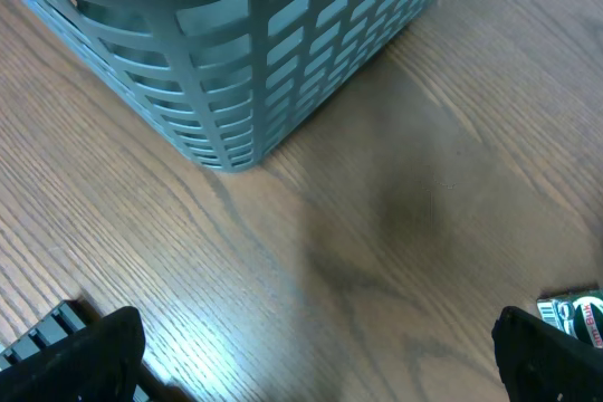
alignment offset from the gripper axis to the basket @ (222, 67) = left 4 centimetres; up 6 centimetres
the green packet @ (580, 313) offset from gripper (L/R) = right 24 centimetres
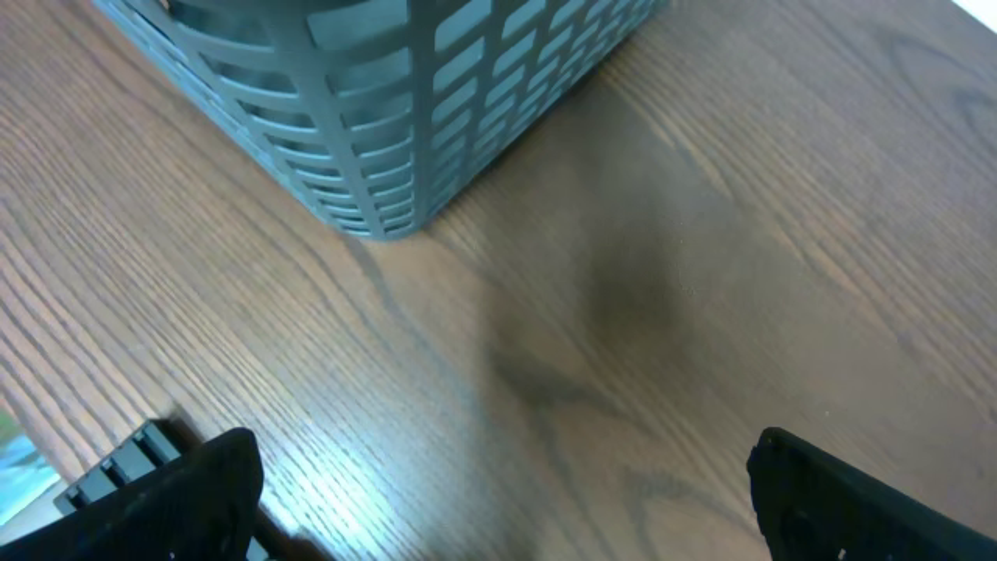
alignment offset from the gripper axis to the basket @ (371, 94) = left 4 centimetres; up 6 centimetres
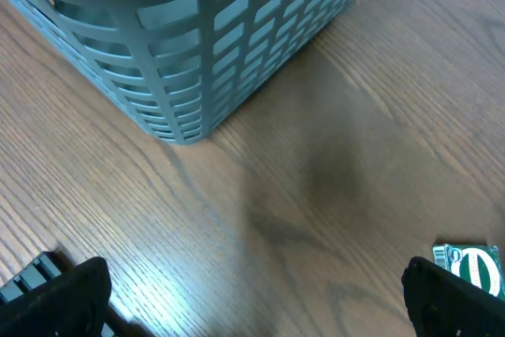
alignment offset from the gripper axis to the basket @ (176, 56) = left 4 centimetres; up 6 centimetres
